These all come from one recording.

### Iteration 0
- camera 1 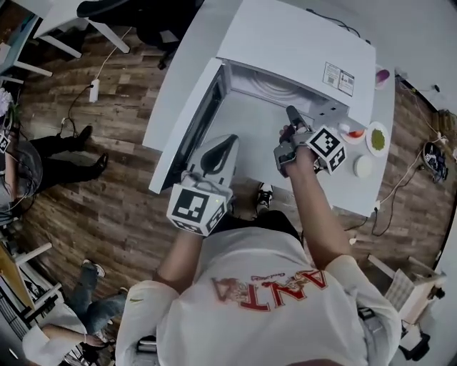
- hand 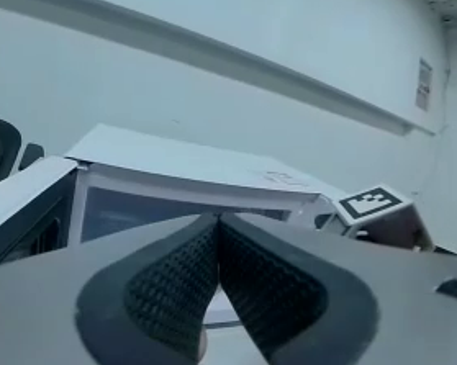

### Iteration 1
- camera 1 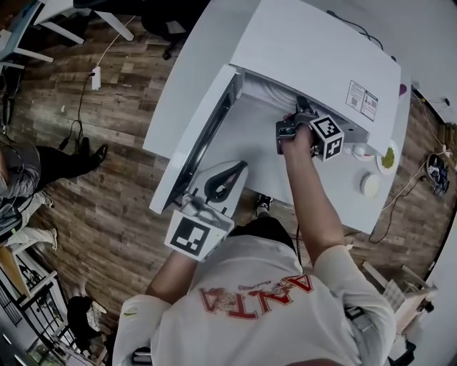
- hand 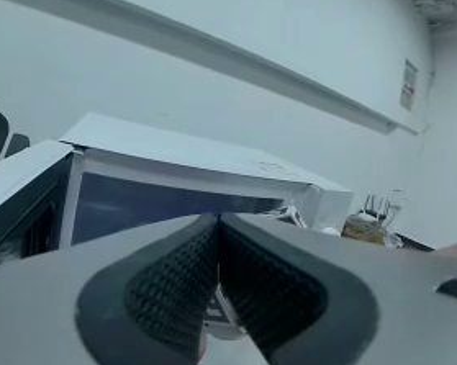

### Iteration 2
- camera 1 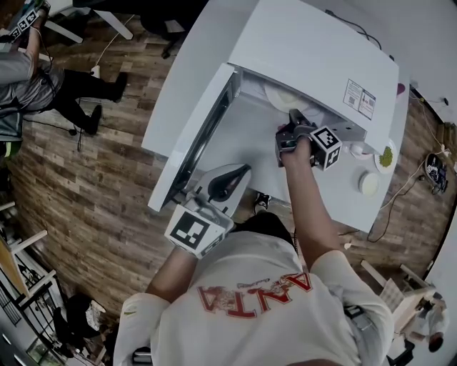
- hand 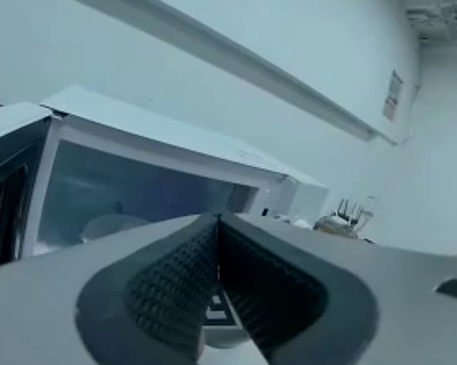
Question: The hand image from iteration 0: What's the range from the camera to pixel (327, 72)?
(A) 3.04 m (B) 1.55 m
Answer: B

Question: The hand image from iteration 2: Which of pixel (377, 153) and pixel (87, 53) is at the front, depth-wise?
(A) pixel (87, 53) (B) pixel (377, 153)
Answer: A

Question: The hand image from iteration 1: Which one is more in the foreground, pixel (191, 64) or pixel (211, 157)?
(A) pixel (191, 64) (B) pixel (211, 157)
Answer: B

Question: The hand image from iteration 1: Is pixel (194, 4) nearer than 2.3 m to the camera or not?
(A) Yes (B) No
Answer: A

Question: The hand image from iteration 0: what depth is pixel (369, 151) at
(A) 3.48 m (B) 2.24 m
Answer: B

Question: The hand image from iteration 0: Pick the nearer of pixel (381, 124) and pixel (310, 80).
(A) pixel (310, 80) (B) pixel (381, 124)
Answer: A

